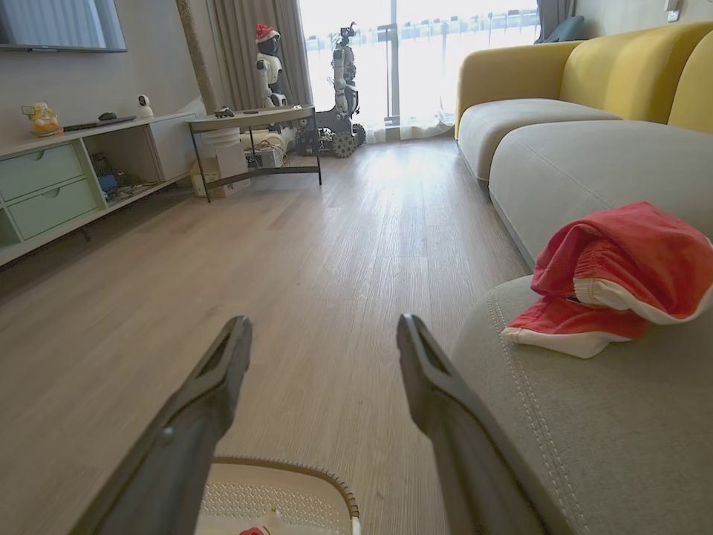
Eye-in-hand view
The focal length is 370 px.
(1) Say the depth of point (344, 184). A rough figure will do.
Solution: 2.4 m
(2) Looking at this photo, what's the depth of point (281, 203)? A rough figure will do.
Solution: 2.1 m
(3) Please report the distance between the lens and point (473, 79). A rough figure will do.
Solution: 2.6 m
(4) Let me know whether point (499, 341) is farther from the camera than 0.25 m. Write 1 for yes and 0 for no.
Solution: 1
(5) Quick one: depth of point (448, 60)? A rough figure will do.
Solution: 3.5 m
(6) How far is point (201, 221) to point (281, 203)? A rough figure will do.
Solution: 0.5 m
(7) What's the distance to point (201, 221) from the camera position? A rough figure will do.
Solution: 1.9 m
